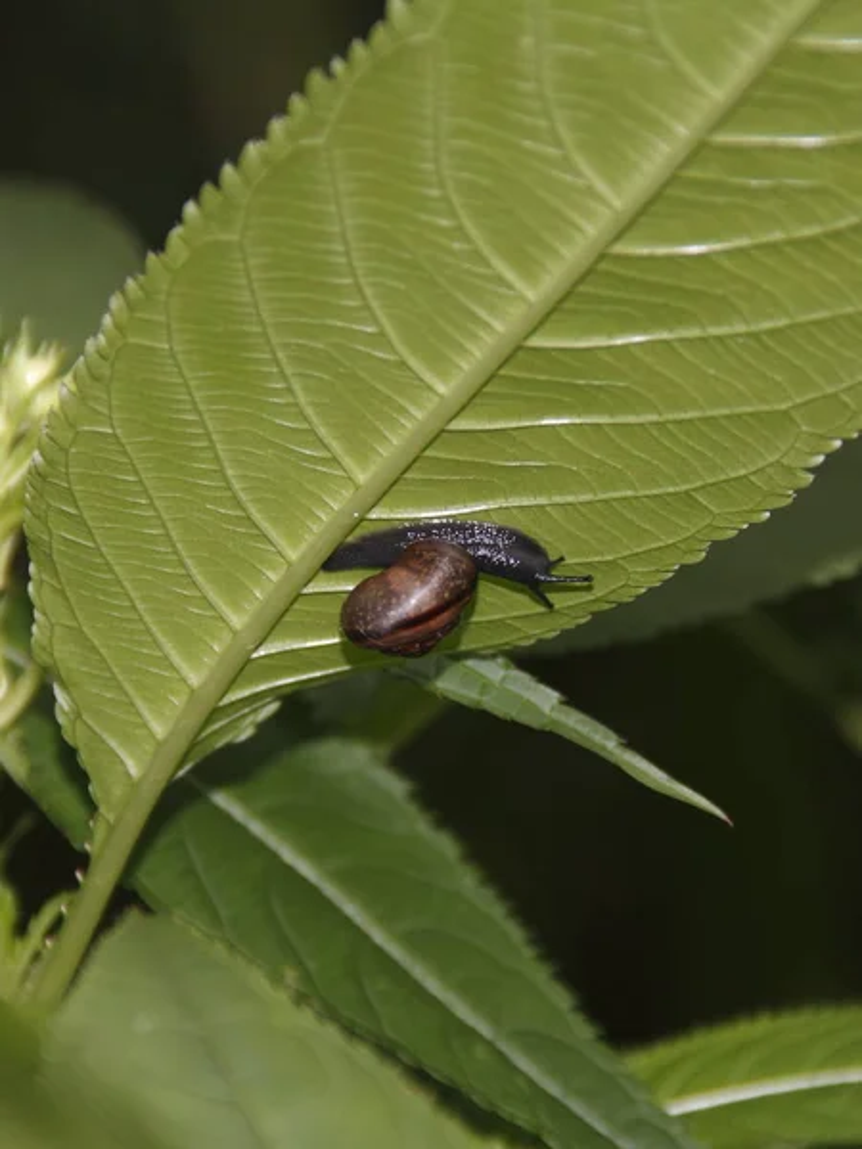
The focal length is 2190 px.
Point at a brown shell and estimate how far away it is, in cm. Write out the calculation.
Location: (410, 600)
Edge pixels: (353, 642), (472, 558)
Size in the image = √((472 - 353)² + (642 - 558)²) = 146 px
Real size ≈ 1.8 cm
Distance = focal length × real size / size in the image = 2190 × 1.8 / 146 = 27.0 cm
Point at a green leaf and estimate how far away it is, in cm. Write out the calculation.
Location: (541, 713)
Edge pixels: (426, 659), (725, 816)
Size in the image = √((725 - 426)² + (816 - 659)²) = 338 px
Real size ≈ 4.1 cm
Distance = focal length × real size / size in the image = 2190 × 4.1 / 338 = 26.6 cm
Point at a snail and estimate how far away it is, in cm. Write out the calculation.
Location: (433, 579)
Edge pixels: (343, 606), (562, 558)
Size in the image = √((562 - 343)² + (606 - 558)²) = 224 px
Real size ≈ 2.8 cm
Distance = focal length × real size / size in the image = 2190 × 2.8 / 224 = 27.4 cm
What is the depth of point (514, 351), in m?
0.244
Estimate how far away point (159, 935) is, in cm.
21.7
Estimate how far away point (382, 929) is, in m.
0.288
